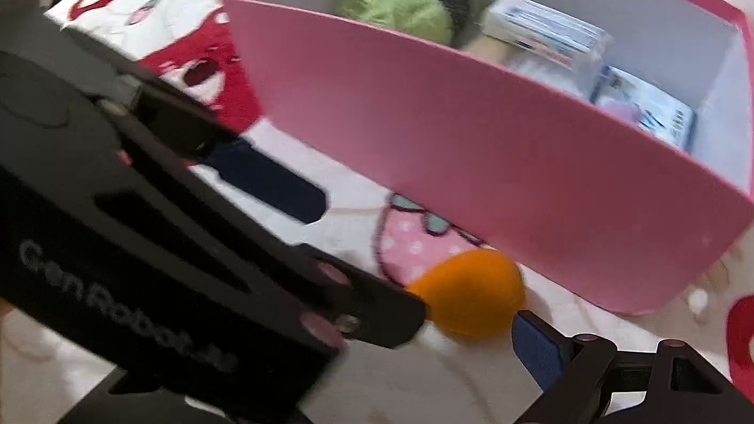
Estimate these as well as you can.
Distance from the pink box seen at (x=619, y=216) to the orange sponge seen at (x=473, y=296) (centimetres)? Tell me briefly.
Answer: Estimated: 6.8 centimetres.
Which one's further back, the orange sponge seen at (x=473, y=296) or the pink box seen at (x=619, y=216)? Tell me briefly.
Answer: The orange sponge, I'd say.
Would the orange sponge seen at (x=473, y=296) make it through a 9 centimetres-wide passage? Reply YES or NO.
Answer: YES
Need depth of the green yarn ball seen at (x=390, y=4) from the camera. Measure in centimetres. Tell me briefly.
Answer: It's about 24.2 centimetres away.
